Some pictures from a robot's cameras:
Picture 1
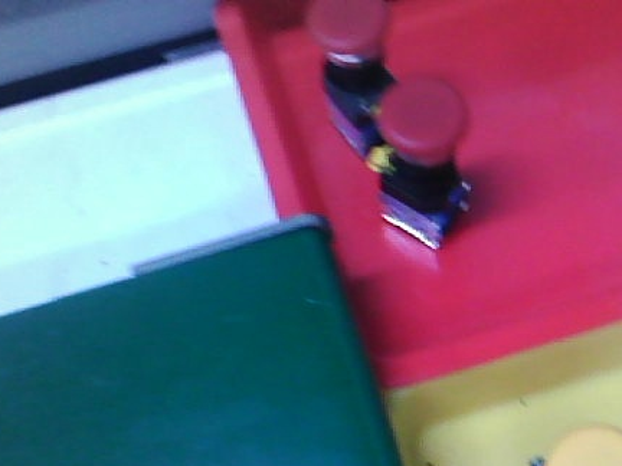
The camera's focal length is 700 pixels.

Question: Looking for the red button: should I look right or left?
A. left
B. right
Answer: B. right

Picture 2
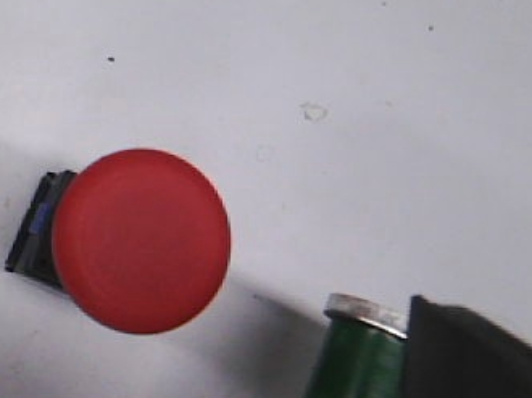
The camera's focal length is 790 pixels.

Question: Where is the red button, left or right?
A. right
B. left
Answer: B. left

